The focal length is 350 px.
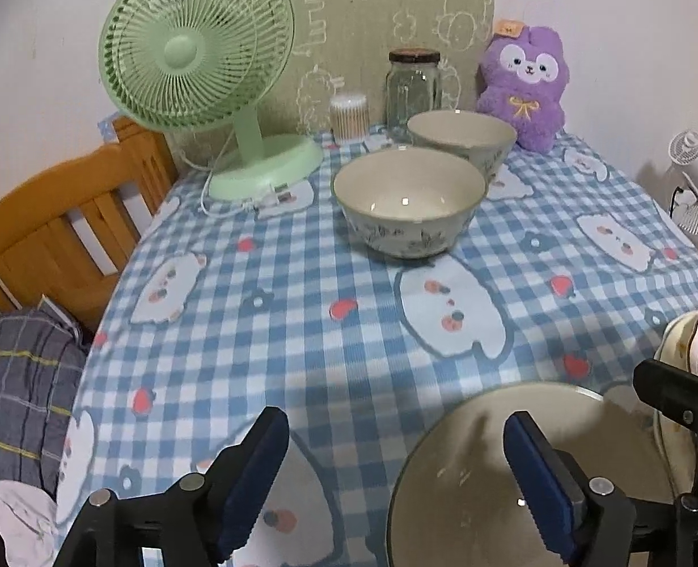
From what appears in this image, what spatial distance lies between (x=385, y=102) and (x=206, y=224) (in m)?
0.340

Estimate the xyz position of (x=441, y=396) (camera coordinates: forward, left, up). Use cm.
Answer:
(20.8, -5.9, -7.2)

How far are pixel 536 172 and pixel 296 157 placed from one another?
1.039 ft

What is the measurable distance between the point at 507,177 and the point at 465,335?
0.846ft

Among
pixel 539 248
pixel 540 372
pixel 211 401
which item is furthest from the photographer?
pixel 539 248

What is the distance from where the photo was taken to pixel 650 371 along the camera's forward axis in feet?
0.305

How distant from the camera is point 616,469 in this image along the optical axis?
99 millimetres

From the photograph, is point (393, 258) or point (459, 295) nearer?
point (459, 295)

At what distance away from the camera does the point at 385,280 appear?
0.941 ft

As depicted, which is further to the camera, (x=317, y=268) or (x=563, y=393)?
(x=317, y=268)

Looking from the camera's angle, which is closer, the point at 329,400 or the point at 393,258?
the point at 329,400

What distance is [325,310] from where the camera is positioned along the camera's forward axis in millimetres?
273

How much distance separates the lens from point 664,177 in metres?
0.594

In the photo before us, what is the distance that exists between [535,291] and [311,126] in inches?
17.56

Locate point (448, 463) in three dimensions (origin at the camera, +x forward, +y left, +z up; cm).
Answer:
(11.7, -3.7, -6.9)

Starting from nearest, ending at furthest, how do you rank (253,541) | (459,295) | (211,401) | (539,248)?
(253,541), (211,401), (459,295), (539,248)

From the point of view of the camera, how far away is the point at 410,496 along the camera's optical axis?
0.107 meters

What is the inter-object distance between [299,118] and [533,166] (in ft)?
1.205

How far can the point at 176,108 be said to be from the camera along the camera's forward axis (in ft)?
0.985

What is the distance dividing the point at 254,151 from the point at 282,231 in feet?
0.542

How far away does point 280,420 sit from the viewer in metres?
0.102

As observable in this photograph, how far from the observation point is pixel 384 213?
310mm

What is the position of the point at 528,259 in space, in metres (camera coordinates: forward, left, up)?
(0.285, -0.161, 0.024)
